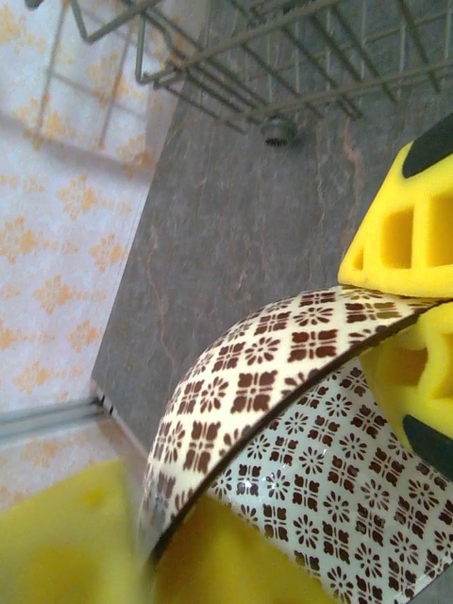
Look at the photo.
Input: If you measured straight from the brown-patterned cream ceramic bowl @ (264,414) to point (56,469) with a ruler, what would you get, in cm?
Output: Just about 58.9 centimeters.
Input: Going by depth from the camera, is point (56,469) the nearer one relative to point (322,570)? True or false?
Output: false
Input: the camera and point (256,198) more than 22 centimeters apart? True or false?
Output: true
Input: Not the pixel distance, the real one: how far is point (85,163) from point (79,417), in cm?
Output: Roughly 41.3 centimeters.
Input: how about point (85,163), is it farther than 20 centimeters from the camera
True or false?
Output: true
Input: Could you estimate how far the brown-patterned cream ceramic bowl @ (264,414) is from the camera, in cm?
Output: I'd say 5.7 centimeters.
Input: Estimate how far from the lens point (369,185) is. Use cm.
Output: Roughly 32.7 centimeters.
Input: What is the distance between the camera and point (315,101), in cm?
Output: I'd say 35.6 centimeters.
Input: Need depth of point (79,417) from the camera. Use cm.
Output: Approximately 62.5 centimeters.
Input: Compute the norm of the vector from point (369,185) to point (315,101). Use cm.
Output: roughly 10.4 centimeters
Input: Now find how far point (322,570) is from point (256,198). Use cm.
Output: My estimate is 35.1 centimeters.
